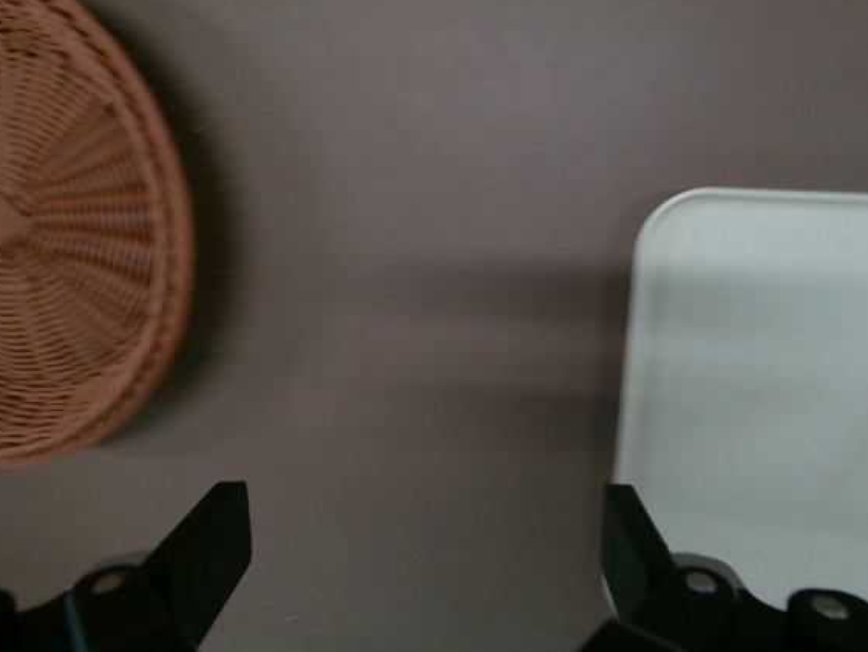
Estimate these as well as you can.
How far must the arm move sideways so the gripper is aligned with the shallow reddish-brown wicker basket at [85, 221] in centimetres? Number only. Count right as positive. -22.2
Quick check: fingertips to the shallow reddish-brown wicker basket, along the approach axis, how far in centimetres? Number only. 21.1
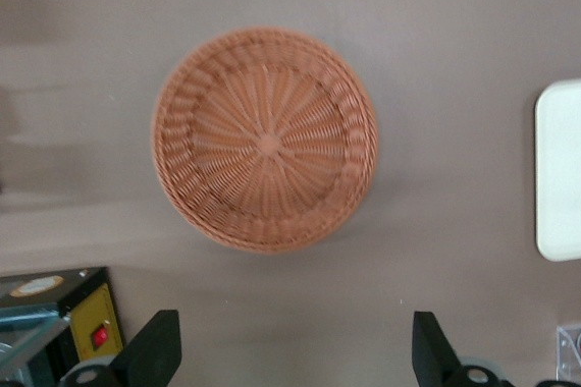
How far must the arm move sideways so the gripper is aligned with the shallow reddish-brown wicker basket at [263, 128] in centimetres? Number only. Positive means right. -7.7
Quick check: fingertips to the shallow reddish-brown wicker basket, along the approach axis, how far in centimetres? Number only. 40.7
